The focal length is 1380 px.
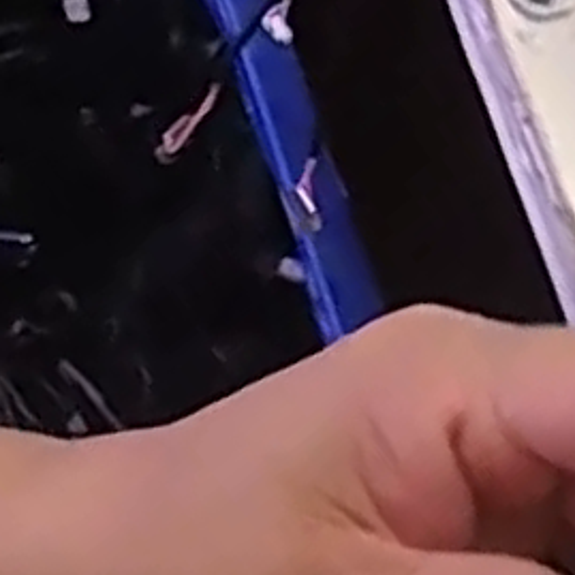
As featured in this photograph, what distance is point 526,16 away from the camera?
0.28 meters

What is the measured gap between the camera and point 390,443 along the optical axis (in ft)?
0.64

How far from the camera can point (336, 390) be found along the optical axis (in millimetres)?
204

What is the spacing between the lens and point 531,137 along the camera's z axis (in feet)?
0.90

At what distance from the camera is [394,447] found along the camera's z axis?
0.20 m

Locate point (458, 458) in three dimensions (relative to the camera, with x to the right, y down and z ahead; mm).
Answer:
(24, 24, 194)

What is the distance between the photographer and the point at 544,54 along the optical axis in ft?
0.90

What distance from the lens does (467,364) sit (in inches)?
7.64

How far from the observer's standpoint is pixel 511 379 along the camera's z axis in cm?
19.1

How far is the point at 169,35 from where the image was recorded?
2.507 ft
